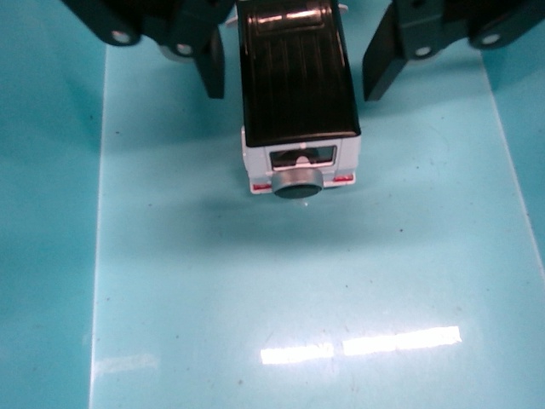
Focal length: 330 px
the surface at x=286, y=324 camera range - 16 centimetres
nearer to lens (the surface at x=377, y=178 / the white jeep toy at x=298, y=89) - The white jeep toy at x=298, y=89
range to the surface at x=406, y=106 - 18 centimetres
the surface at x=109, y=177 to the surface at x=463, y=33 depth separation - 8 centimetres
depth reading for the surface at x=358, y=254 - 16 centimetres
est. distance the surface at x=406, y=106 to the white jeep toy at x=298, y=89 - 8 centimetres
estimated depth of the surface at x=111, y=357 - 16 centimetres
